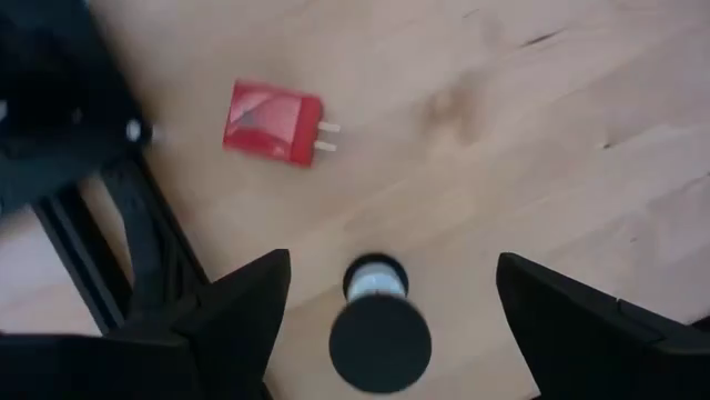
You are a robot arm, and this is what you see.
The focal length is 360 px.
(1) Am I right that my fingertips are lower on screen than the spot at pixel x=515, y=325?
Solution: No.
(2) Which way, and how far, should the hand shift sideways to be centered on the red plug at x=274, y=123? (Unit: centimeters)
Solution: My estimate is 6.4 cm left.
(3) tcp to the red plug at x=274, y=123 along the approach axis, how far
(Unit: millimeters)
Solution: About 138 mm, forward only.
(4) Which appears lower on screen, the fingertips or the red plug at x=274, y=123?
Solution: The fingertips are lower in the photo.
